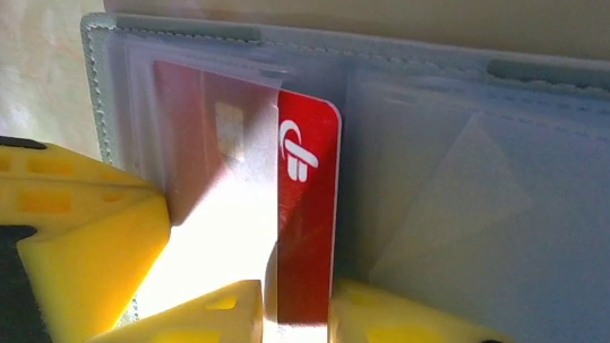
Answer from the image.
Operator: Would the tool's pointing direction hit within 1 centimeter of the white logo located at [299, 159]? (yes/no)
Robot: no
